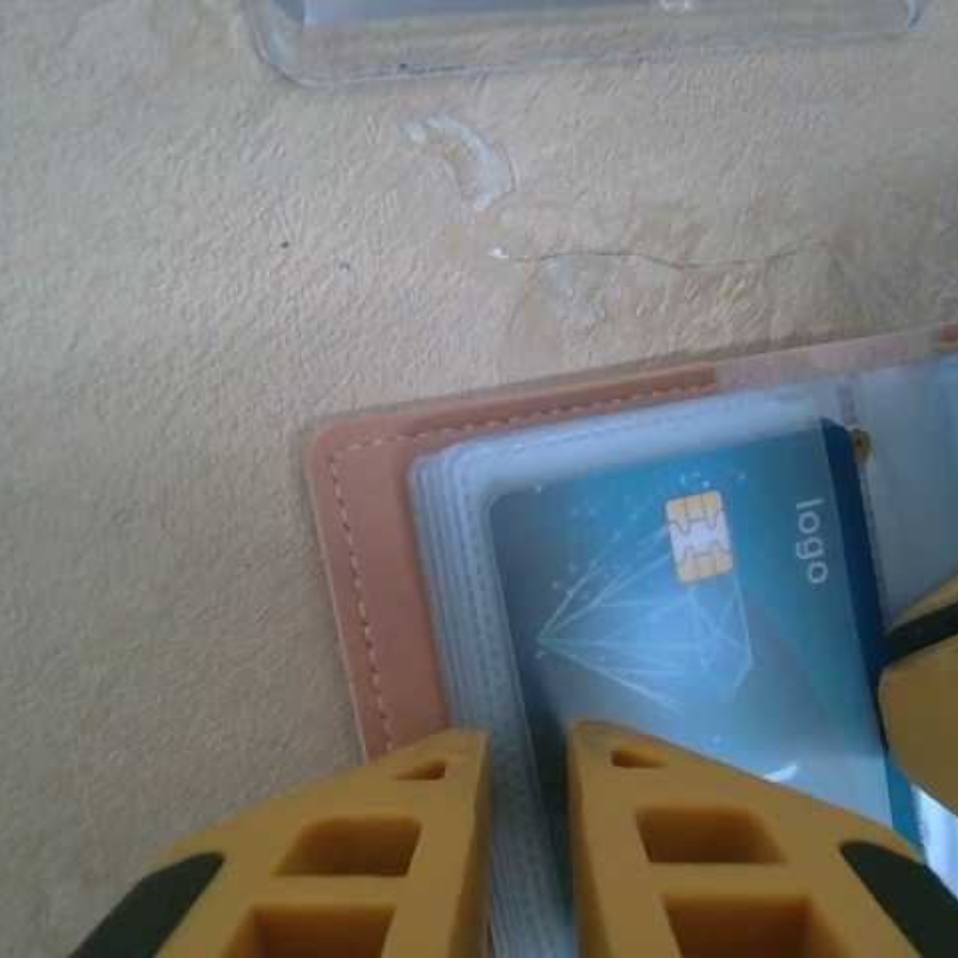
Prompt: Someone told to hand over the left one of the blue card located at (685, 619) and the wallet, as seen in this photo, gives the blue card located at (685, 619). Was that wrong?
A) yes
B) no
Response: A)

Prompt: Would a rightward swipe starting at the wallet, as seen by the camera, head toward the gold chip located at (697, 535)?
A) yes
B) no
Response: A)

